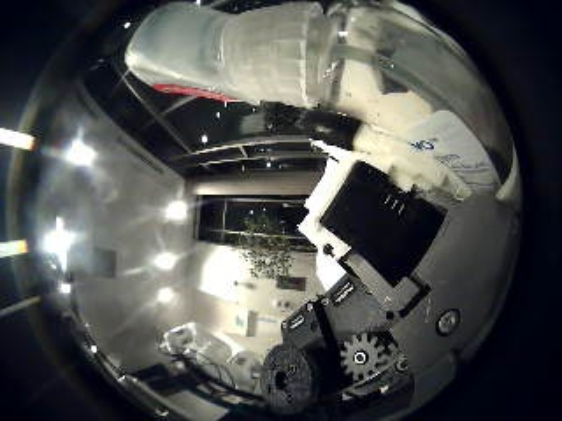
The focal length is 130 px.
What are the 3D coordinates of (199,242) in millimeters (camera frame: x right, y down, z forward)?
(-2566, 1205, 3916)

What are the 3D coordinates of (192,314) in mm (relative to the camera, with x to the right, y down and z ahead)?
(-2744, 3497, 3011)

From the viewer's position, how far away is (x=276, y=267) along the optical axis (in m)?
2.481

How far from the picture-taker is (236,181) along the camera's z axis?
3.121m

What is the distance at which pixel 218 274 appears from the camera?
11.265 ft

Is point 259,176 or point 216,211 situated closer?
point 259,176

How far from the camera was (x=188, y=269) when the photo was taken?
3.566m

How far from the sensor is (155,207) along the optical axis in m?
2.541

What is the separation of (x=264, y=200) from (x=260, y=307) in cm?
302.9

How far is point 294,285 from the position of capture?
3.079m

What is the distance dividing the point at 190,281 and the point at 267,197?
368.0 centimetres

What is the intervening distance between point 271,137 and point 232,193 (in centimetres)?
176.4

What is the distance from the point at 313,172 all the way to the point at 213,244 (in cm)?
353.2

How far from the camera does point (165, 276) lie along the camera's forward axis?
2.740 m

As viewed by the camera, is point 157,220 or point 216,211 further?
point 216,211

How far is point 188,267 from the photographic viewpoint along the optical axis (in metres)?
3.587

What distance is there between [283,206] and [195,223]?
2.915 meters

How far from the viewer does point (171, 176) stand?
2.922 meters

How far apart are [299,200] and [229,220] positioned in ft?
7.467

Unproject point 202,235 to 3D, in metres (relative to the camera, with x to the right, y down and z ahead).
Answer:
(-2.539, 1.010, 4.125)
